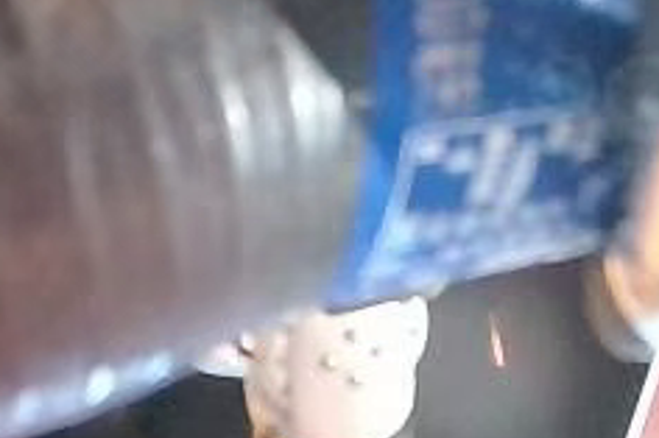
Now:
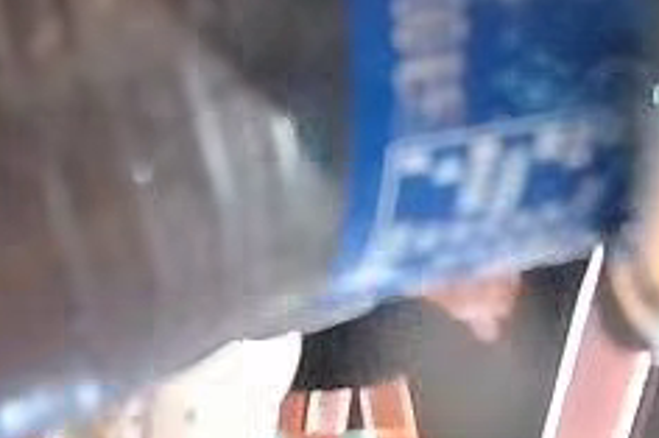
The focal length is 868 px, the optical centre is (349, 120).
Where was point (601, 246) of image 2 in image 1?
on the gripper
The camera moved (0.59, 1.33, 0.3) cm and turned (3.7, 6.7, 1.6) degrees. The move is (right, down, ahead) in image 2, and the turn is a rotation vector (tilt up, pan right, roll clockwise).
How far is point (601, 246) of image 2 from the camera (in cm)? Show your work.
Same point in image 1: it moves with the camera, so can't triangulate
Depth by eye ≈ 9.5 cm
